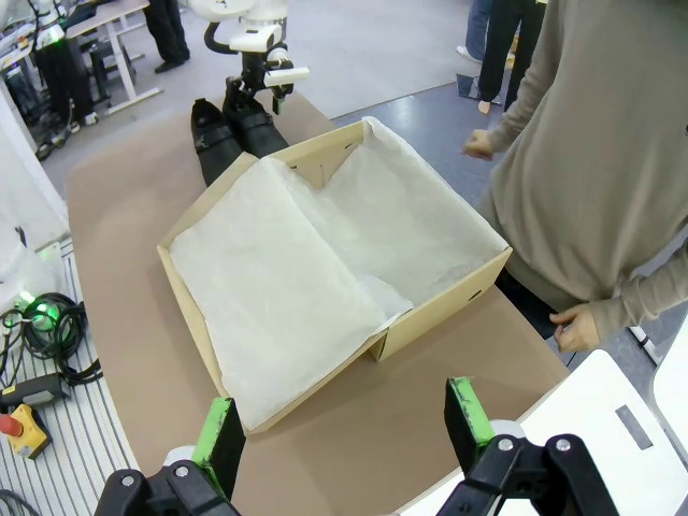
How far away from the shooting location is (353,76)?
7.284ft

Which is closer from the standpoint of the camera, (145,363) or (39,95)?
(145,363)

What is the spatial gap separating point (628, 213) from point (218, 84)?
7.691 ft

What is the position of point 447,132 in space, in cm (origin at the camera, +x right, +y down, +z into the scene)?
(58.4, -73.4, 195.5)

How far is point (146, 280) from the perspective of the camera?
0.623 meters

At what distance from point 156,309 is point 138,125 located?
1961 mm

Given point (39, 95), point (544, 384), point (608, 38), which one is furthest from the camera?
point (39, 95)

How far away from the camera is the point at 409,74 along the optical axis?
219.6 cm

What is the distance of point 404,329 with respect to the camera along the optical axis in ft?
1.549

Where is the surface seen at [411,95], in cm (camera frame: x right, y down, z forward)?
(43.3, -104.1, 215.0)

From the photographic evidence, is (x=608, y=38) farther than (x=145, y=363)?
No

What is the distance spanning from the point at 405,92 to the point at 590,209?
1905 mm

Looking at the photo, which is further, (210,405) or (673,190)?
(210,405)

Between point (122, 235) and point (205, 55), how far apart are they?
2.362m

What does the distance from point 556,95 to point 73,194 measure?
3.304 feet

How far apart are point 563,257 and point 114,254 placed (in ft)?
2.556

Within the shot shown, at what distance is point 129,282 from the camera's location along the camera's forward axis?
62.6 cm

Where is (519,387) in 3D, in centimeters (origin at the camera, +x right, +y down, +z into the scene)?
(25.0, 16.2, 48.6)

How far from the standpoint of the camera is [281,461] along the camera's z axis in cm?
45.2

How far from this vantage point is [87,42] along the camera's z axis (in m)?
2.025

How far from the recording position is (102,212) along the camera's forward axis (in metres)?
0.734

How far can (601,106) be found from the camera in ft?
1.213

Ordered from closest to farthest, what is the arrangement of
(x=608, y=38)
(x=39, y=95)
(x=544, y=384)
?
(x=608, y=38) < (x=544, y=384) < (x=39, y=95)
